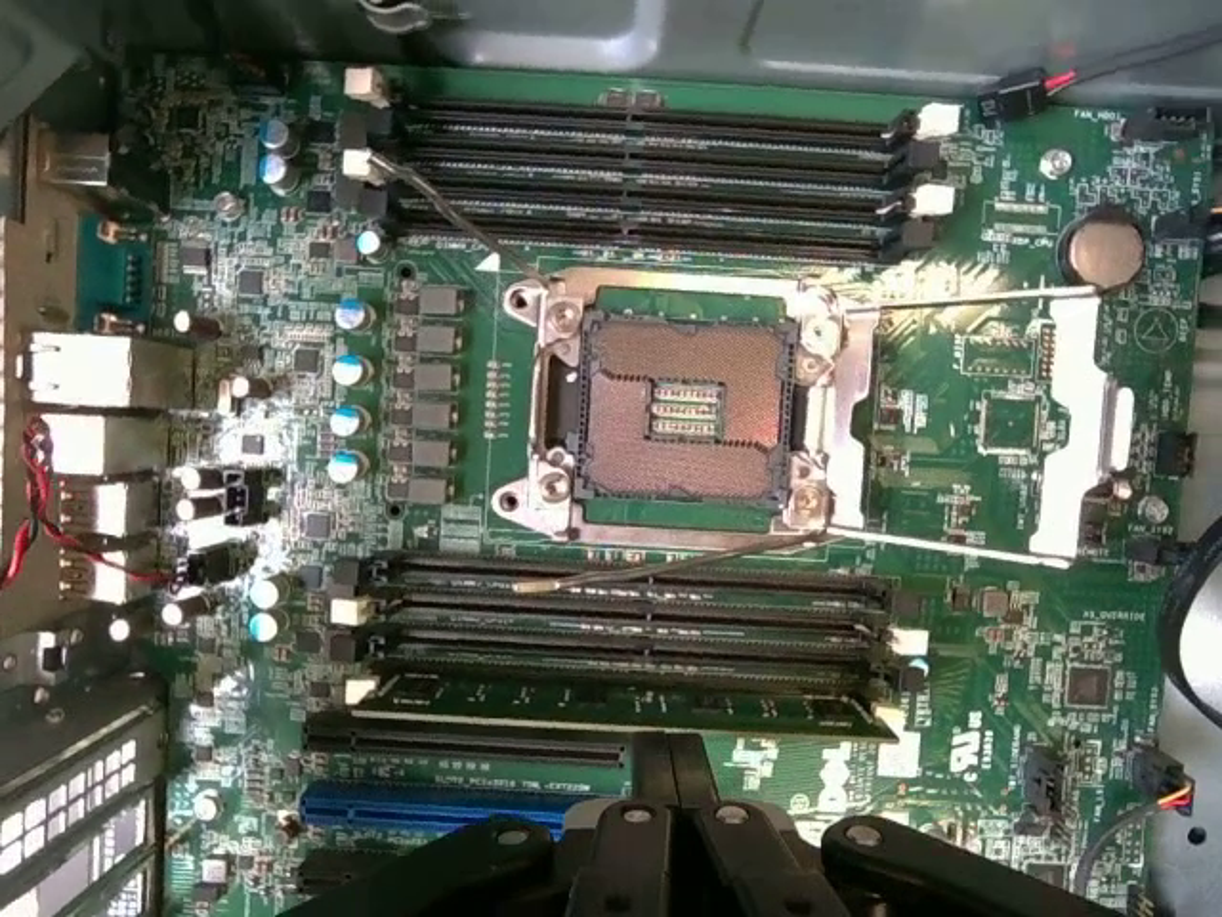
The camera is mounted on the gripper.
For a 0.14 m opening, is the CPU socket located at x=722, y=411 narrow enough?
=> Yes.
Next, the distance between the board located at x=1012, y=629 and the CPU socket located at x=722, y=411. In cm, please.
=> That's roughly 10.5 cm.
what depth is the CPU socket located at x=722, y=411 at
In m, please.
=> Roughly 0.209 m from the viewpoint.
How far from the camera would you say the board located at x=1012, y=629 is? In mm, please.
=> Looks like 214 mm.
